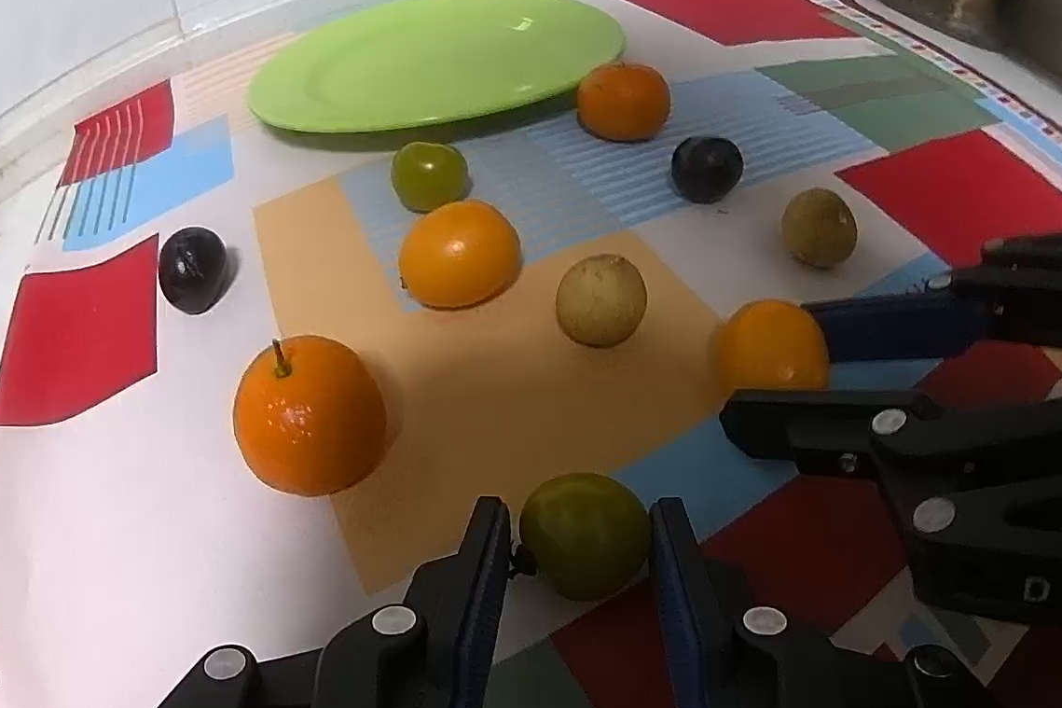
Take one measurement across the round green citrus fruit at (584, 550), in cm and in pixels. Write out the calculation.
True size ~ 2.7 cm
Endpoints: (584, 473), (584, 602)
Size in pixels = 602 - 473 = 129 px
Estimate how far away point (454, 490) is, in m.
0.139
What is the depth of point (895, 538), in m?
0.130
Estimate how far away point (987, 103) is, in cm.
33.4
